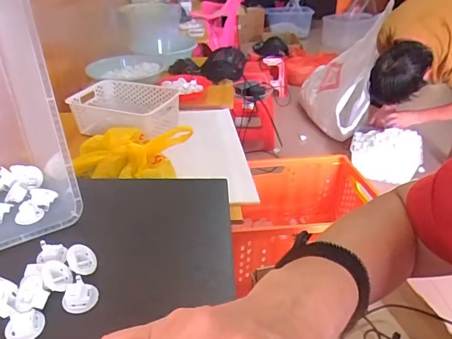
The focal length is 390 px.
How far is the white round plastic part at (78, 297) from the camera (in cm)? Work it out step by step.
Edges: (89, 284), (68, 312)
Real size: about 3.3 cm
Apparent size = sqrt((89 - 68)^2 + (312 - 284)^2) = 35 px
Depth = focal length * real size / apparent size = 390 * 3.3 / 35 = 36.8 cm
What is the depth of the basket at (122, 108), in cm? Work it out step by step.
Edges: (65, 102), (178, 106)
Real size: about 34.7 cm
Apparent size = sqrt((178 - 65)^2 + (106 - 102)^2) = 113 px
Depth = focal length * real size / apparent size = 390 * 34.7 / 113 = 119.8 cm
